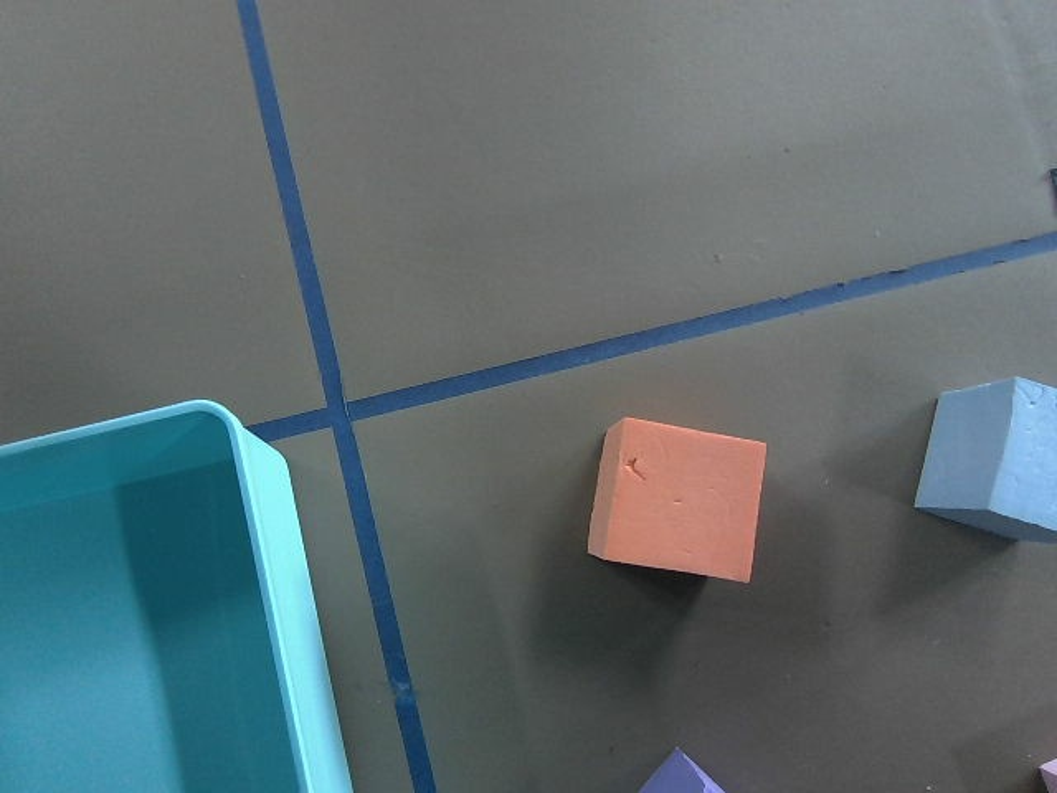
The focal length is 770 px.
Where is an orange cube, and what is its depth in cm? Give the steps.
Location: (677, 496)
Endpoints: (667, 569), (689, 431)
Apparent size = √((689 - 667)² + (569 - 431)²) = 140 px
True size ≈ 5.9 cm
Distance = focal length × true size / apparent size = 770 × 5.9 / 140 = 32.5 cm
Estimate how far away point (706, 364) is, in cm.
39.4
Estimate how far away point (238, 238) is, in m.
0.387
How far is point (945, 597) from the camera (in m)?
0.386
